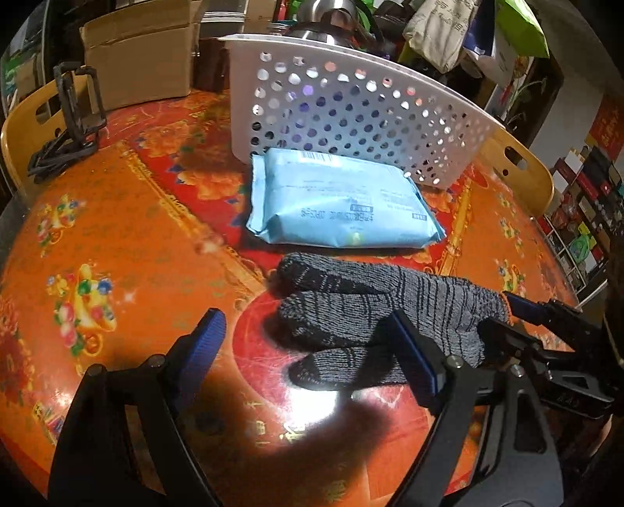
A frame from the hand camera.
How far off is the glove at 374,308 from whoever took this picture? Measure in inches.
4.8 in
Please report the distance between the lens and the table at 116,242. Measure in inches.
5.5 in
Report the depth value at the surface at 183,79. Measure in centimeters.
29.4 cm
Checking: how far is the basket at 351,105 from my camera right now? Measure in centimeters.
16.1 cm
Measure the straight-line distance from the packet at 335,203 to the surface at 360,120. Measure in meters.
0.081 m
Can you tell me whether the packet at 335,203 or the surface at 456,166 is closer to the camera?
the packet at 335,203
